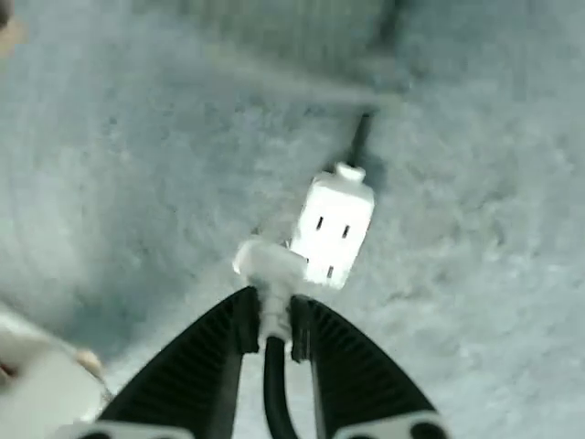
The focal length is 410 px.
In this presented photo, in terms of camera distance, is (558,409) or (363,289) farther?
(558,409)

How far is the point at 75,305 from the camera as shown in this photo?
231mm

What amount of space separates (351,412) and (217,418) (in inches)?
1.07

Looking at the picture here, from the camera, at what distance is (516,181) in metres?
0.187

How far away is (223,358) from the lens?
0.320 ft

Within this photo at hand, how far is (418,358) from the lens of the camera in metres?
0.237

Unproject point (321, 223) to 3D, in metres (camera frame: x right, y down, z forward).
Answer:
(0.008, 0.002, 0.183)

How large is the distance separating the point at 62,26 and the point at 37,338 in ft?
0.510

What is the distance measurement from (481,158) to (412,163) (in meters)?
0.030

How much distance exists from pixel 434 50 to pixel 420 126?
3.0cm

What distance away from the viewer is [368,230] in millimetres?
203

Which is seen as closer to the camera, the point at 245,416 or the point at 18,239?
the point at 18,239

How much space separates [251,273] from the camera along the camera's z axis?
0.133 m

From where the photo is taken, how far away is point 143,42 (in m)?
0.169

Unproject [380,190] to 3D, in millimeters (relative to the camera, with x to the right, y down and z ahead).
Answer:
(36, -14, 193)

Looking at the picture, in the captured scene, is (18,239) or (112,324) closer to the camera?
(18,239)

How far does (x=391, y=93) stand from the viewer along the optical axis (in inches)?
6.82

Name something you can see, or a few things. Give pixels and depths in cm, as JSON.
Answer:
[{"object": "white plug", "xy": [266, 262], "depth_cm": 13.5}, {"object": "outlet socket", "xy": [338, 224], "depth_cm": 18.2}]
